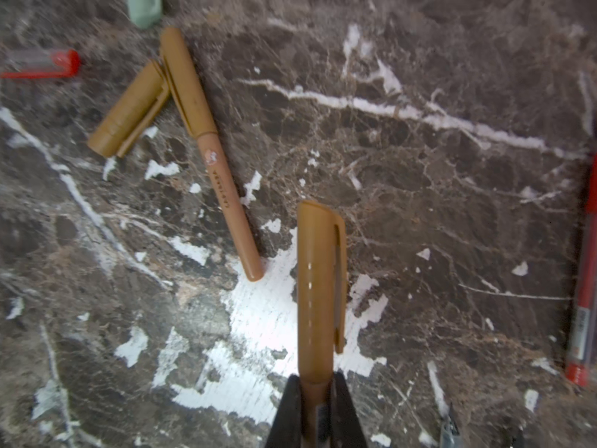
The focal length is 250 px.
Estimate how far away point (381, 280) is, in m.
0.14
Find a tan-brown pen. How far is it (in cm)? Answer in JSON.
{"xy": [321, 224], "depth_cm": 8.2}
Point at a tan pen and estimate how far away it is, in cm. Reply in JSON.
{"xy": [184, 83], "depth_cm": 13.6}
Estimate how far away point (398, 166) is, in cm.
14.2
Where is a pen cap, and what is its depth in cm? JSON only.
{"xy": [132, 114], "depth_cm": 14.1}
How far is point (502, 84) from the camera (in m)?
0.14
